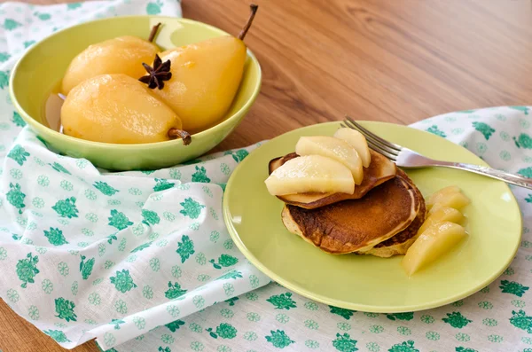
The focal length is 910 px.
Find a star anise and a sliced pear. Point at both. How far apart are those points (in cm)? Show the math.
Star anise: pixel (157, 74), depth: about 68.9 cm
Sliced pear: pixel (310, 176), depth: about 62.7 cm
Difference in the image plane: about 13.7 cm
Depth difference = 68.9 - 62.7 = 6.2 cm
Straight-line distance = sqrt(difference in the image plane^2 + depth difference^2) = sqrt(13.7^2 + 6.2^2) = 15.0 cm
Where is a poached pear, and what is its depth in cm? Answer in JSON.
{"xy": [119, 113], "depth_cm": 66.9}
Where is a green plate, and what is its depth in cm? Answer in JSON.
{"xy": [372, 270], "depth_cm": 62.5}
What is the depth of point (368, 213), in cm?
62.5
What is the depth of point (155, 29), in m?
0.800
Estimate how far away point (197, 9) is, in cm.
94.8
